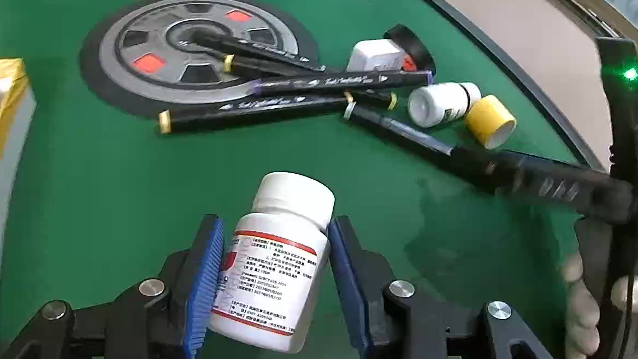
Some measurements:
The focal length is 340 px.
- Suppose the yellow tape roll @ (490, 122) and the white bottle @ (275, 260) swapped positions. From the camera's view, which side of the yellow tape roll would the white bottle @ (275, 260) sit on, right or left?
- right
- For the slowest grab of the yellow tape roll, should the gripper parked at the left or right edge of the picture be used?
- left
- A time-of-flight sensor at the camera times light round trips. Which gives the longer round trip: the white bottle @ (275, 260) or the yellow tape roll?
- the yellow tape roll
